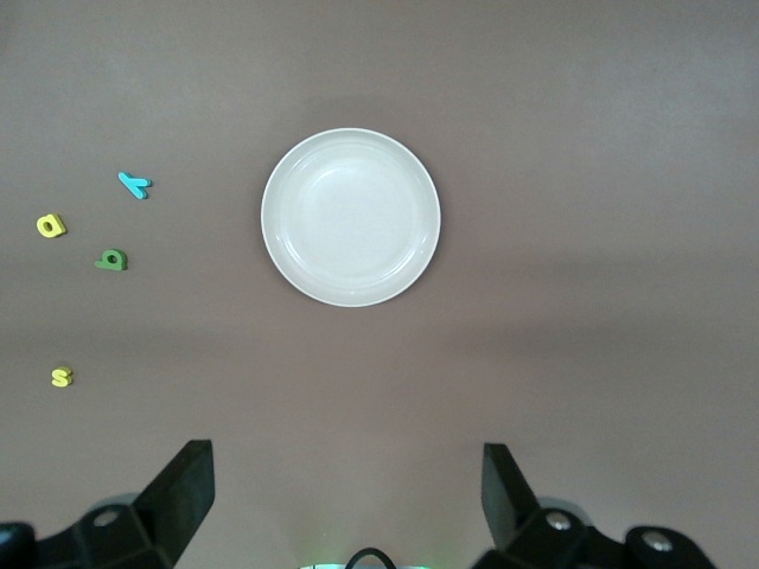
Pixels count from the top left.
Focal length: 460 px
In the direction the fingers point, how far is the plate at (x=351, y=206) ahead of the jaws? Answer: about 37.3 cm
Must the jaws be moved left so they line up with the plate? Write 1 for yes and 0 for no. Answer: 1
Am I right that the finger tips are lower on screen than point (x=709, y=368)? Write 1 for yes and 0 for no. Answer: 1
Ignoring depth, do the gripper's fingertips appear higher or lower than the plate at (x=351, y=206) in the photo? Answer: lower
